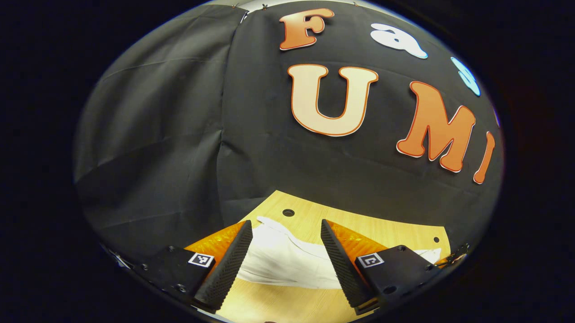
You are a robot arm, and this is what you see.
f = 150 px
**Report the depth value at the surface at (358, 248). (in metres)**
0.083 metres

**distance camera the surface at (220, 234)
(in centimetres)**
10.7 centimetres

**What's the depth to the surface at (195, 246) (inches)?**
3.1 inches

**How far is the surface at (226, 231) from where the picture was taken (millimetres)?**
114 millimetres

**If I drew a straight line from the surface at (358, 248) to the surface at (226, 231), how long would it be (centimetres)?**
11.9 centimetres

